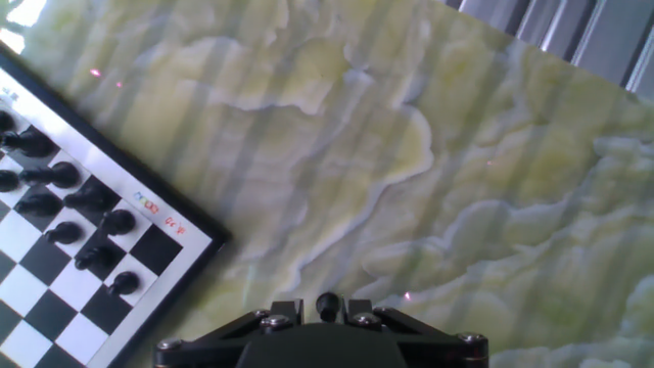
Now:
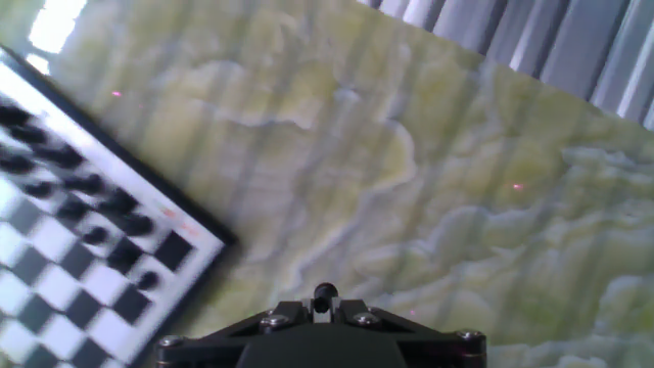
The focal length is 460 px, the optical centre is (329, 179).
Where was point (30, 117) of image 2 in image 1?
out of view
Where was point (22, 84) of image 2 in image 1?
out of view
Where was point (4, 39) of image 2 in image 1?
out of view
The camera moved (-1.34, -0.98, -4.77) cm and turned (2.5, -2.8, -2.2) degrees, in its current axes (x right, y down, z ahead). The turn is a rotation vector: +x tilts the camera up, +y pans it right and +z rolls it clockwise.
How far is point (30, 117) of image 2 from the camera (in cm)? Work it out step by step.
Match in image 1: out of view, so can't triangulate
Depth by eye ~ 32.4 cm
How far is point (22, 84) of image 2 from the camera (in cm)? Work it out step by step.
Match in image 1: out of view, so can't triangulate
Depth by eye ~ 32.9 cm
